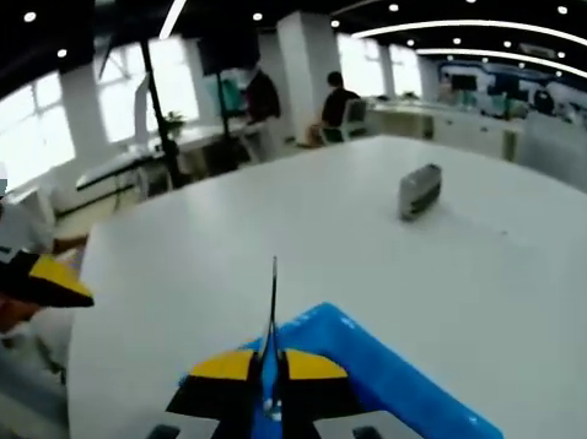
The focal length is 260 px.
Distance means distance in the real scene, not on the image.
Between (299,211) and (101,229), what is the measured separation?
0.463m

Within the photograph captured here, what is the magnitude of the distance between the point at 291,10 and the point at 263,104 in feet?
8.191

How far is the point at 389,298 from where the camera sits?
0.252 meters

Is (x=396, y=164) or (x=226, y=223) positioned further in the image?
(x=396, y=164)

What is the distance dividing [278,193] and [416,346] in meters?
0.427

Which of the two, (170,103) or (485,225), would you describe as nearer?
(485,225)

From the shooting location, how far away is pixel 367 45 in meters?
4.487

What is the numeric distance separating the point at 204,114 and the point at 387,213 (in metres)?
4.074

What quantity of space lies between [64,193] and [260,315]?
436.3cm

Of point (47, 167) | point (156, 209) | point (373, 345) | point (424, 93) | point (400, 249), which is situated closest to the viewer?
point (373, 345)

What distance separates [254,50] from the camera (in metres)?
1.495

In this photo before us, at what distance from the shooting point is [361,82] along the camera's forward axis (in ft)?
15.286

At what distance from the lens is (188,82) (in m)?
3.462

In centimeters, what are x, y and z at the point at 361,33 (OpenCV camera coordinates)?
(148.0, -373.8, 416.5)

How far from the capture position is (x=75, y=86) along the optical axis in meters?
2.447

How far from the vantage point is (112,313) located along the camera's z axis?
25.2 centimetres

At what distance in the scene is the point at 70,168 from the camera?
2.814 metres

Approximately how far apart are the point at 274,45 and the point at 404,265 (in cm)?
481.6

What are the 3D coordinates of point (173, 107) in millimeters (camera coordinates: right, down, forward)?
(-1807, -1762, 3458)

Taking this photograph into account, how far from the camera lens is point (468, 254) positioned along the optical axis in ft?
0.967

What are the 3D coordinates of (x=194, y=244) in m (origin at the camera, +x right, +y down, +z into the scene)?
(-0.156, 0.040, 0.391)

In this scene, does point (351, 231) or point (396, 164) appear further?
point (396, 164)

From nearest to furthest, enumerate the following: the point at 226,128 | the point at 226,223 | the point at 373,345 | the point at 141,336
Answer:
the point at 373,345 < the point at 141,336 < the point at 226,223 < the point at 226,128
